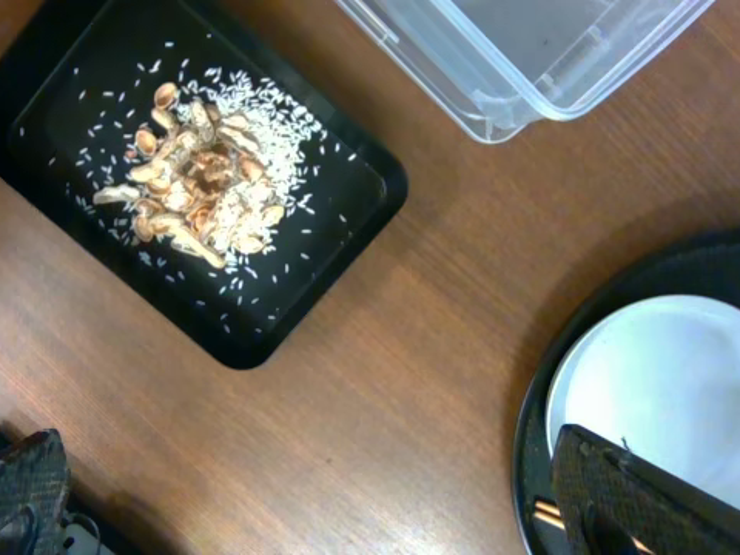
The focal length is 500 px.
How far is the round tray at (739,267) displaced sideways from the gripper fingers?
Right: 32.3 cm
how far is the round tray in front of gripper along the direction its pointing
27.3 cm
